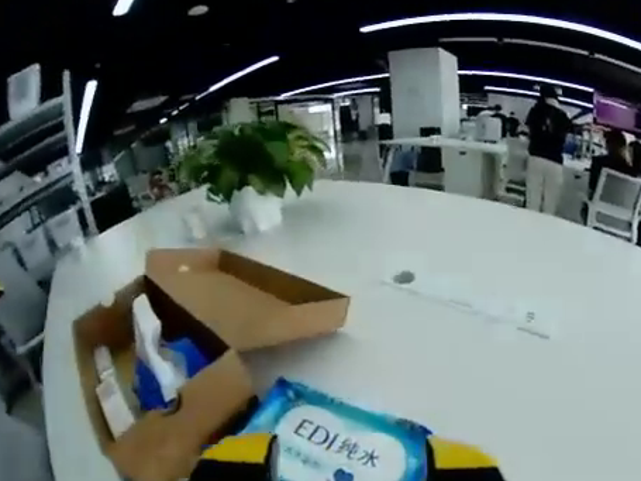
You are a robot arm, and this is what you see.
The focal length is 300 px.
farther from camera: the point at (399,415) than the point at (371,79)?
no
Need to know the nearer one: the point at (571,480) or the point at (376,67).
It's the point at (571,480).
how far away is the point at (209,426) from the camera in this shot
Approximately 21.1 centimeters.
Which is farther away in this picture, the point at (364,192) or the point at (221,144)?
The point at (364,192) is the farther one.
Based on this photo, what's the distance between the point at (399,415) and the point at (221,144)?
Approximately 61.9 centimeters.
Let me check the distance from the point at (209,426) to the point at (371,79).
My estimate is 674.4 centimeters.
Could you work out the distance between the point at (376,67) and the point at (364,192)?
Approximately 580.5 centimeters.
